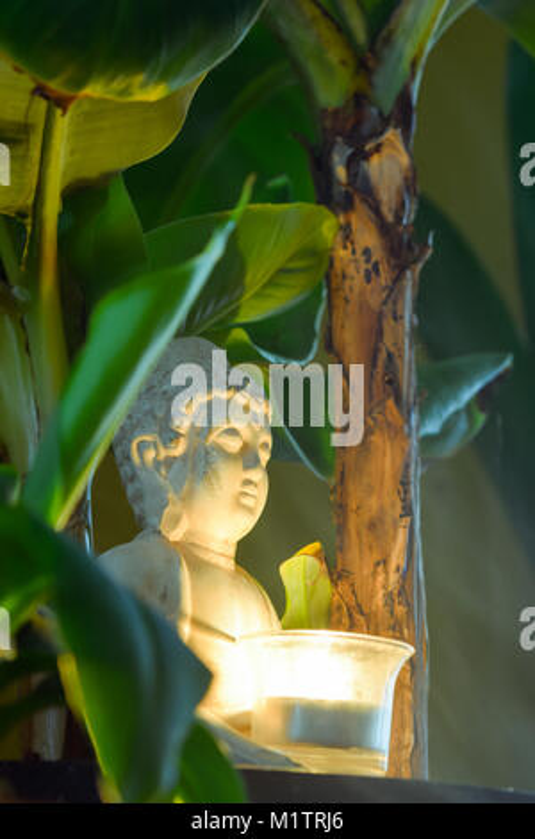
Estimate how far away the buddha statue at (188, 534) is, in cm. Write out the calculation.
Edges: (188, 336), (208, 719)
Actual size ≈ 20.9 cm
Size in pixels = √((208 - 188)² + (719 - 336)²) = 384 px
Focal length ≈ 3290 px
Depth = focal length × actual size / size in pixels = 3290 × 20.9 / 384 = 179.1 cm
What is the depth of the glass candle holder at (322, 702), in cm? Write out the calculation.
Edges: (252, 654), (413, 654)
Actual size ≈ 8.3 cm
Size in pixels = 413 - 252 = 161 px
Depth = focal length × actual size / size in pixels = 3290 × 8.3 / 161 = 169.6 cm
